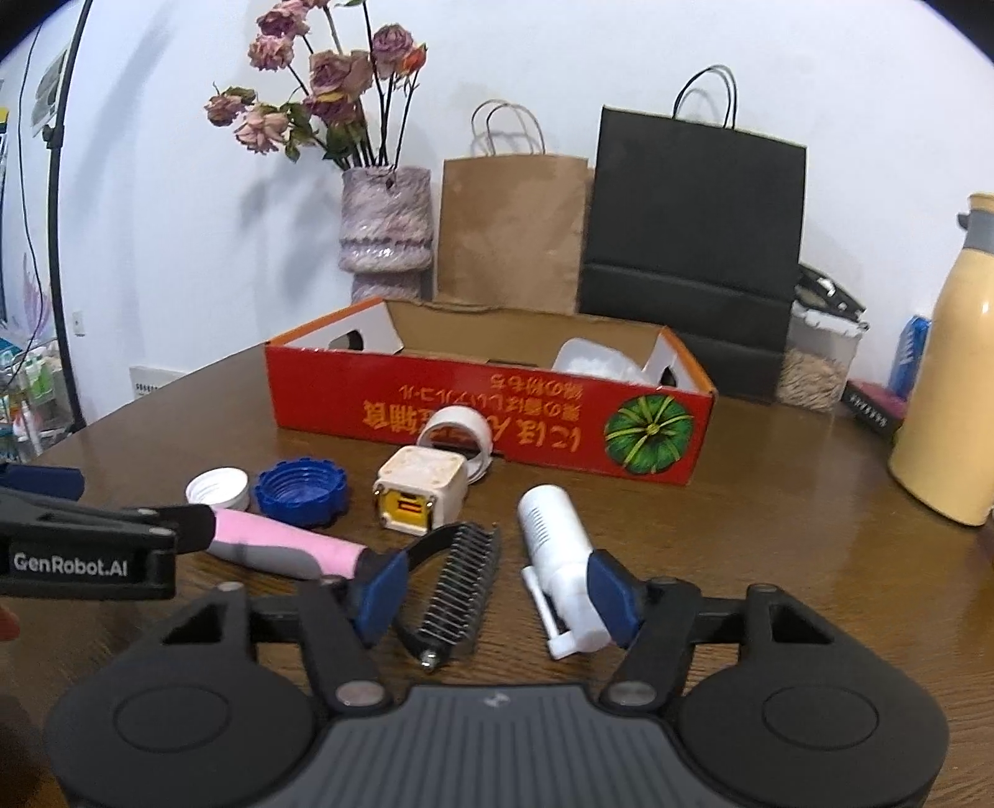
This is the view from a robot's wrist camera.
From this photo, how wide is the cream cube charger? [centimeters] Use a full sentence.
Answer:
In reality, the cream cube charger is 5.0cm wide.
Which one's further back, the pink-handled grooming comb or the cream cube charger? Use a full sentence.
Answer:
Given the pink-handled grooming comb and the cream cube charger, the farther one from the lens is the cream cube charger.
